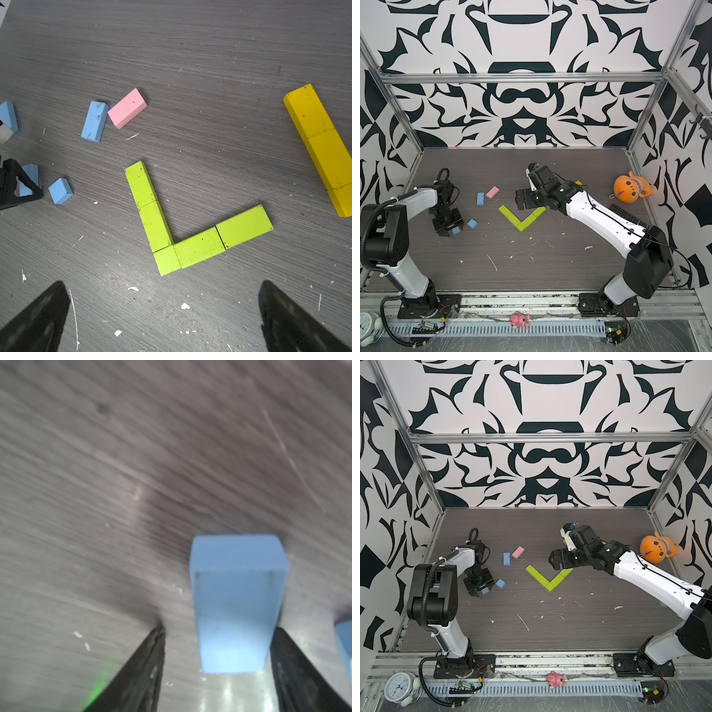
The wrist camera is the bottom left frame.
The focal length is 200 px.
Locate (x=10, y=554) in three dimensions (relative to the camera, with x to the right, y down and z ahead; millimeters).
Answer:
(-58, 6, 85)

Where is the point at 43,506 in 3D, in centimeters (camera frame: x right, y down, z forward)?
(-4.0, -0.9, 7.0)

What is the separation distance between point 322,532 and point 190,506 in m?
0.045

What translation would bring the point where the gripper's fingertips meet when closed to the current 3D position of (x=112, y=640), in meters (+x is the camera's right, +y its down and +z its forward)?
(-0.049, 0.002, 0.014)

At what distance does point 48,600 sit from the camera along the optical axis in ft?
0.319

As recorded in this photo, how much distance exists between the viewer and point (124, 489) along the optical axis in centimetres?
6.2

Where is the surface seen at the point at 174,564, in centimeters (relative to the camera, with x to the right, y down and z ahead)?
(0.0, 1.0, 7.5)

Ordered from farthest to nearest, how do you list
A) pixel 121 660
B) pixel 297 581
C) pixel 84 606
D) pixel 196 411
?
pixel 121 660, pixel 84 606, pixel 297 581, pixel 196 411

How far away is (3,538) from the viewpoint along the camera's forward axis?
8.0cm

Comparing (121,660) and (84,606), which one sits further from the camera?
(121,660)

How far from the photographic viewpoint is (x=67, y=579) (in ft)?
0.289

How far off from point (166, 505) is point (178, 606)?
4.6 centimetres

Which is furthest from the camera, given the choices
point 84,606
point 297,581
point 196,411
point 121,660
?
point 121,660

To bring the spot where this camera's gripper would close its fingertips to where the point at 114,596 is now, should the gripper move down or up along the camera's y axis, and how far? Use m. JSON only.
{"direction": "up", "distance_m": 0.024}

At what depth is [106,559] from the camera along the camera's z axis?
0.079 meters

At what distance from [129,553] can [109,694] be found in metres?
0.041

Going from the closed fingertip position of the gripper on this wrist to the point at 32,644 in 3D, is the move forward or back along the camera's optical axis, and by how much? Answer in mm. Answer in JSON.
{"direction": "forward", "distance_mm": 24}

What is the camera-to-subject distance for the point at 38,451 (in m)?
0.060

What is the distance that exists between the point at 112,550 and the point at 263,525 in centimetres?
5.3

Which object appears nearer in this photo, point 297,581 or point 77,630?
point 297,581

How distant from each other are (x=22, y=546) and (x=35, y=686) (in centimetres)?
11.4

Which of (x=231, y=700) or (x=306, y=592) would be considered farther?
(x=231, y=700)

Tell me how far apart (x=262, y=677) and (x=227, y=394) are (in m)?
0.140

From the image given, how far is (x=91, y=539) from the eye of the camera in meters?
0.075

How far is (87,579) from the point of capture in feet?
0.283

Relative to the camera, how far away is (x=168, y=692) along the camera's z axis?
0.455 ft

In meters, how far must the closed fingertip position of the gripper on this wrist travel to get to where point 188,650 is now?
0.020
